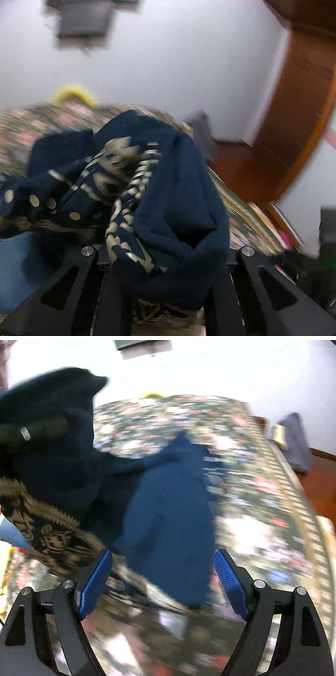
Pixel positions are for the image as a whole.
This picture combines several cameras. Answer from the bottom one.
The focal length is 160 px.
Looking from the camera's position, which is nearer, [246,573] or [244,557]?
[246,573]

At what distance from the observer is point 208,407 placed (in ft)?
1.361

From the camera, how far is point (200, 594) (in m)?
0.146

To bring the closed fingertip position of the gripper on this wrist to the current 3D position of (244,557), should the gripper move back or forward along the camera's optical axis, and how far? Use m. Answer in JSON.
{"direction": "forward", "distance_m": 0.041}

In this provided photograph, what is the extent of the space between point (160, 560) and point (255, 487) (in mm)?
219

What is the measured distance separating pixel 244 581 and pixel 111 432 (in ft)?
1.757

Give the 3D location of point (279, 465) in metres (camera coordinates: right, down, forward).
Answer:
(0.272, -0.102, 0.307)

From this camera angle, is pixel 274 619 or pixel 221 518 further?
pixel 221 518

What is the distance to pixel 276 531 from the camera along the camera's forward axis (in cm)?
18.1

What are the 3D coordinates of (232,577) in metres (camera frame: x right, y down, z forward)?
(0.037, 0.040, 0.081)

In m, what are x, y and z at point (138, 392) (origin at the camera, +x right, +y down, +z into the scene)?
(-0.233, -0.948, 1.046)

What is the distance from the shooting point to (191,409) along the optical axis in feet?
1.332

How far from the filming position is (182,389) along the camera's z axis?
3.215 ft

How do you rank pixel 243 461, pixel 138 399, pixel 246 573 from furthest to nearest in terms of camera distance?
pixel 138 399
pixel 243 461
pixel 246 573

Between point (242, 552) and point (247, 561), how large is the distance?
14mm

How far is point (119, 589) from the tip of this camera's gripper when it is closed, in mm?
80

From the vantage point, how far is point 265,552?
166 millimetres

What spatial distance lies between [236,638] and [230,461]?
336 mm

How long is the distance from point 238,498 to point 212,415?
0.997 ft

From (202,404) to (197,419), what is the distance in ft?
0.335

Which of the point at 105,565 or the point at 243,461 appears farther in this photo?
the point at 243,461

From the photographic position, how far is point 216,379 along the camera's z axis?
2.797 ft

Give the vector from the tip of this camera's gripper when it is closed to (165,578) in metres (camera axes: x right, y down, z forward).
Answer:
(0.001, 0.035, 0.027)

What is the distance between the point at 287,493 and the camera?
24.3 cm

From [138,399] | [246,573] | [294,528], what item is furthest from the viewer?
[138,399]

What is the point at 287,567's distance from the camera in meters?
0.145

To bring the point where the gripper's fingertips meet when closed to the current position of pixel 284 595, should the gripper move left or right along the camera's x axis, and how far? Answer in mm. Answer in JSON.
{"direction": "right", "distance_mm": 66}
